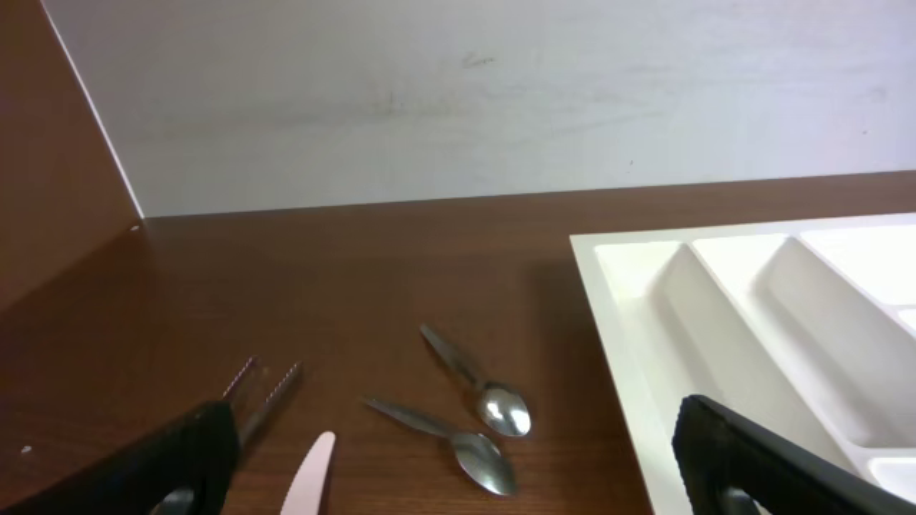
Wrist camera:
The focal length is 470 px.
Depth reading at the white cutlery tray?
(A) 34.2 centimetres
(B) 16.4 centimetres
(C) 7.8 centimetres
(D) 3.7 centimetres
(A)
